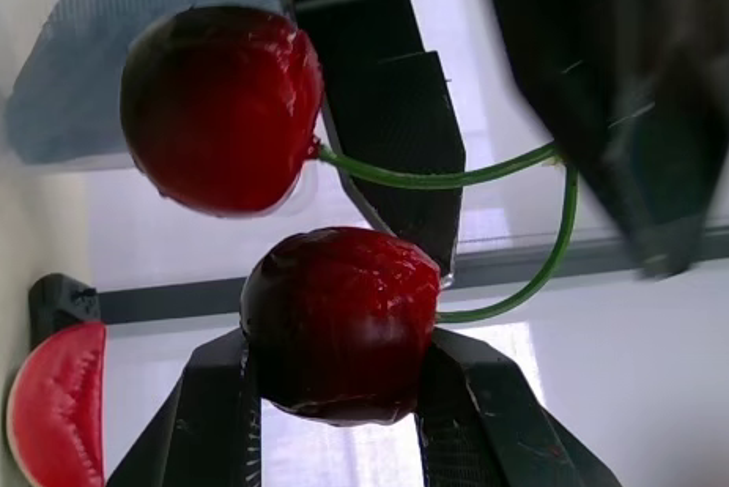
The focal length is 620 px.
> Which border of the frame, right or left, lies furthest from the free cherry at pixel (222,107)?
right
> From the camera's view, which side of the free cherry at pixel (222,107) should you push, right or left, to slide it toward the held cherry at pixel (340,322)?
left
